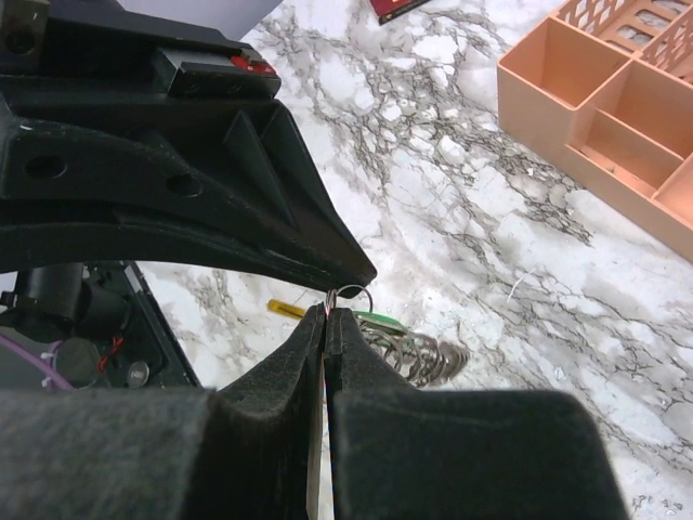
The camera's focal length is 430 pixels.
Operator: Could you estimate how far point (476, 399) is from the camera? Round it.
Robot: 3cm
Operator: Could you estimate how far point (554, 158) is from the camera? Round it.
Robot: 40cm
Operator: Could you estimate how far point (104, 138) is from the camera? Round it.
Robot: 10cm
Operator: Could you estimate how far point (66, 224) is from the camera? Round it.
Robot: 11cm
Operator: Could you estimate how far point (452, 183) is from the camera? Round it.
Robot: 44cm
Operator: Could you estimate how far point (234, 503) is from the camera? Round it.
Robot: 4cm
